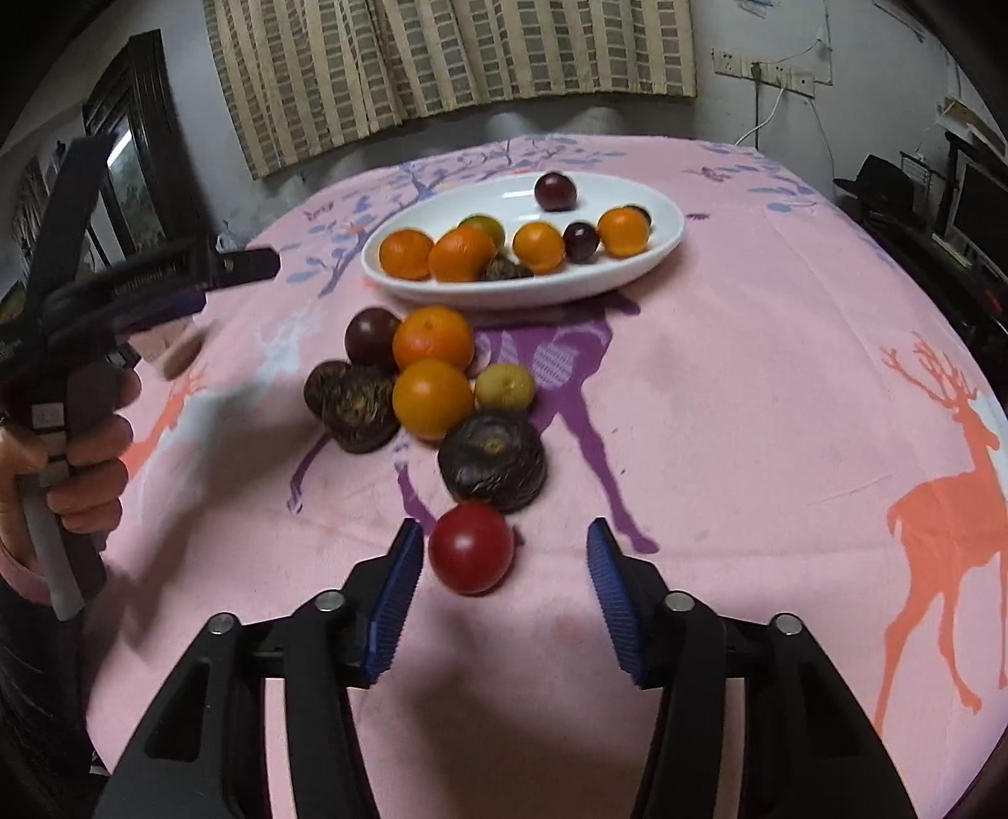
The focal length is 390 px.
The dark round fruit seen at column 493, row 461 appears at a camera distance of 6 inches.
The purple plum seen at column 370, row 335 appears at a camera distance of 8 inches.
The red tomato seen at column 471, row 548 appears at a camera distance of 5 inches.
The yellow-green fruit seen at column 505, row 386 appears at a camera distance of 7 inches.
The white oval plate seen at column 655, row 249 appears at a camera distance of 8 inches.
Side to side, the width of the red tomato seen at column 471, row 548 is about 1 inch.
